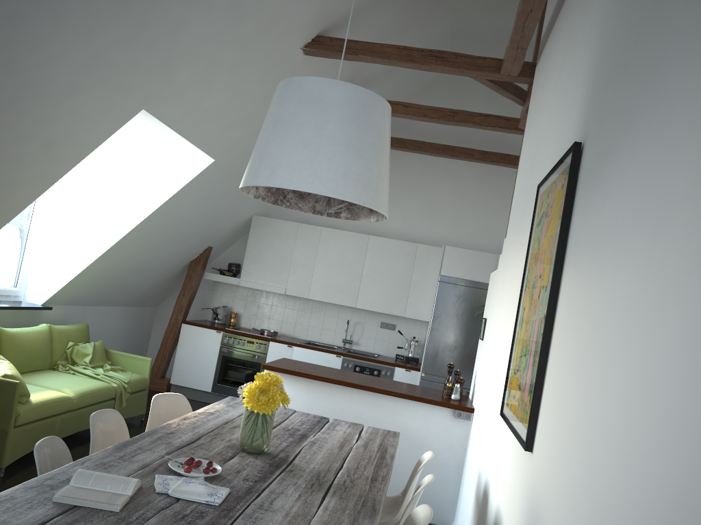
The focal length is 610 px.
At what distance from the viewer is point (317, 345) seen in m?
7.81

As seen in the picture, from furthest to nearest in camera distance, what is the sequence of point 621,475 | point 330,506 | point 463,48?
point 463,48
point 330,506
point 621,475

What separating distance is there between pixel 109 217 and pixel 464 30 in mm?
4322

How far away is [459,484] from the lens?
4.59m

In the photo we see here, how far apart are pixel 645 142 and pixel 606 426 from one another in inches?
28.3

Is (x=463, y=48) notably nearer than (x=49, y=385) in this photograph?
No

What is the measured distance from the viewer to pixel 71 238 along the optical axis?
5764mm

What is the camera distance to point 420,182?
310 inches

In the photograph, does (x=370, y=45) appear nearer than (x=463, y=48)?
Yes

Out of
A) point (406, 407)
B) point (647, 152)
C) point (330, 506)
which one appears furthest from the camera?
point (406, 407)

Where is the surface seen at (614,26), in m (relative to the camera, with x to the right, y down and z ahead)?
(0.94, -0.84, 2.16)

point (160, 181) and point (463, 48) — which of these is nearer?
point (160, 181)

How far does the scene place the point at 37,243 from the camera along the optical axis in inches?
229

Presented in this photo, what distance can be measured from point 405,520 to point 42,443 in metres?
1.47

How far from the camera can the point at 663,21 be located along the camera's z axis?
1.59m

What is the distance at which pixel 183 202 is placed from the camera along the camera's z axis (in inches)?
235

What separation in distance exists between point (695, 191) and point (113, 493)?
185 cm

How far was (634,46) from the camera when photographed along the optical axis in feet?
6.01

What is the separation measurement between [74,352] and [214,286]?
8.72 feet

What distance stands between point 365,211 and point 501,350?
1290 millimetres

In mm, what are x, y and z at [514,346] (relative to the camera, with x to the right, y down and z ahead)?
(802, 413, 2968)

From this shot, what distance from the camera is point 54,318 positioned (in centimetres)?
599

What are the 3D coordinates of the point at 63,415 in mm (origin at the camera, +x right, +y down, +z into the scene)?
(-2165, 1159, 4578)
